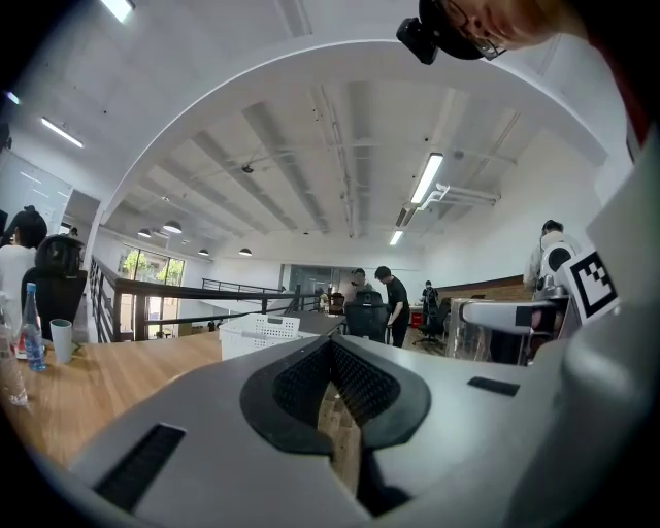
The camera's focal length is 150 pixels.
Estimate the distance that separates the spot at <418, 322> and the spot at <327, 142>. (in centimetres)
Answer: 574.8 centimetres
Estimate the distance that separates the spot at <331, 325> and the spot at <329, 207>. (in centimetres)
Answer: 375.9 centimetres
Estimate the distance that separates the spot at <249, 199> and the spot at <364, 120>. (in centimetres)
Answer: 400.2 centimetres
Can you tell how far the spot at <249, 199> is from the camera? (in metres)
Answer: 4.395 metres
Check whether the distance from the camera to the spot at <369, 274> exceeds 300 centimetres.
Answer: yes
